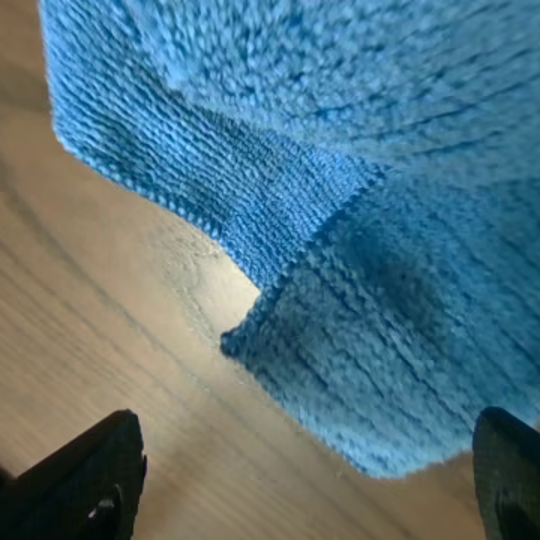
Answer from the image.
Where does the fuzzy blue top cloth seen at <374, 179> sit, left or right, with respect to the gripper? right
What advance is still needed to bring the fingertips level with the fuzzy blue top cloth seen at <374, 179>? 1.4 inches
